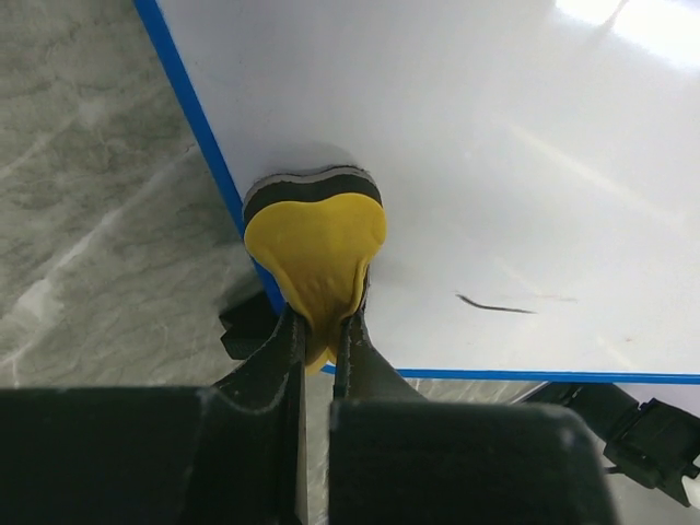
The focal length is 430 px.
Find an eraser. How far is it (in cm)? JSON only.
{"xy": [316, 235], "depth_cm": 11.7}
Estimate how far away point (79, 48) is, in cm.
11.4
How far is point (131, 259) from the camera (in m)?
0.151
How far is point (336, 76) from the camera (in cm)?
11.3
